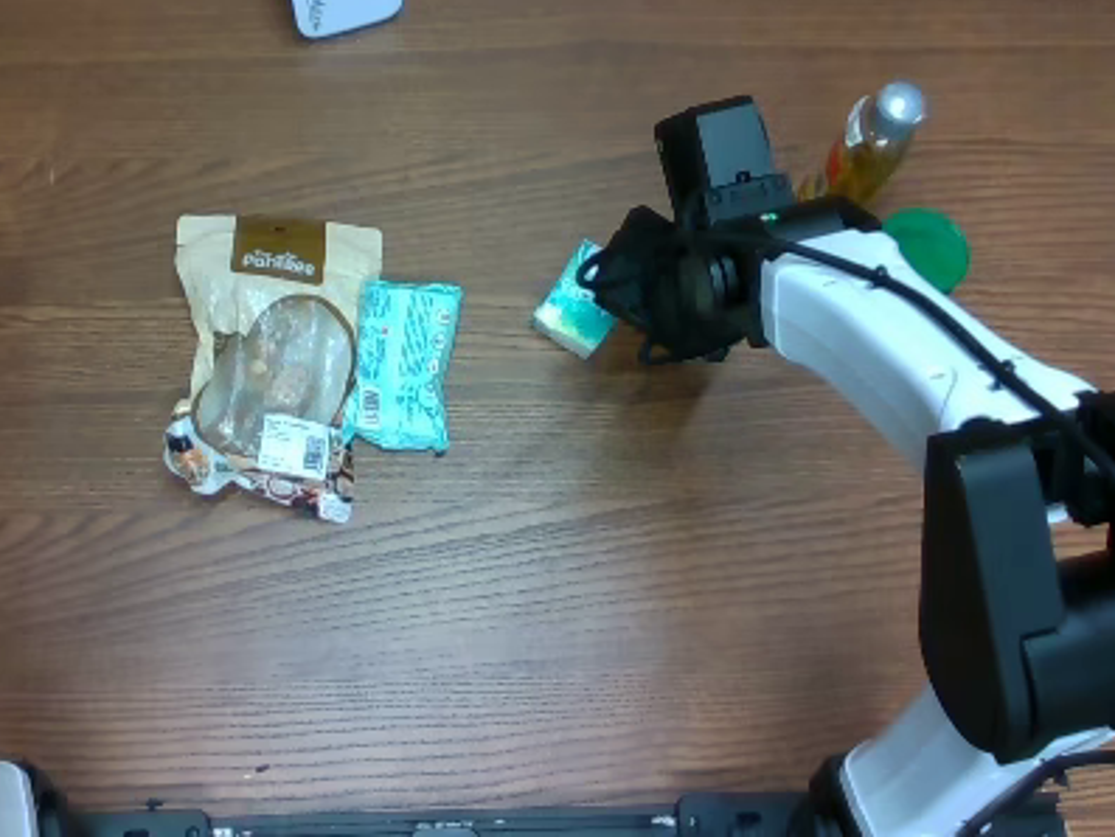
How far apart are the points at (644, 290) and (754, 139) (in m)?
0.140
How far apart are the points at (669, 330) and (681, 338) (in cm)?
0.9
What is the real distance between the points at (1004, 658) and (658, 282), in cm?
37.6
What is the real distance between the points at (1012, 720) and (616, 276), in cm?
41.4
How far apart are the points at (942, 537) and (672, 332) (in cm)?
36.0
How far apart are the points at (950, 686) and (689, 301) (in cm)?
31.0
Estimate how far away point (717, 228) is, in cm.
68.0
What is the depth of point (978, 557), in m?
0.458
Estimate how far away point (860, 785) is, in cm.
66.5
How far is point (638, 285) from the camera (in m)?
0.831
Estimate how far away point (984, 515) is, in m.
0.458
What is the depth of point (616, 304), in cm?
82.7
